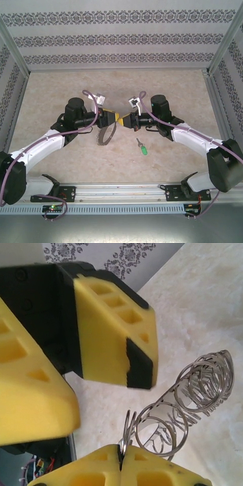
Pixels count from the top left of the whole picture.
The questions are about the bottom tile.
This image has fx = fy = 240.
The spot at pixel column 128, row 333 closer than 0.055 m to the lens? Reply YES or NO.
NO
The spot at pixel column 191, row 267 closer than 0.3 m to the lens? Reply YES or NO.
NO
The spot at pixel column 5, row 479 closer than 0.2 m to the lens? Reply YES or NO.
NO
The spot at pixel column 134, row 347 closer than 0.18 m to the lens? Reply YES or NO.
YES
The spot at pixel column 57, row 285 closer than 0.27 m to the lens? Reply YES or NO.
YES
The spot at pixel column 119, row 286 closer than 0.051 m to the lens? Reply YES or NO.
NO
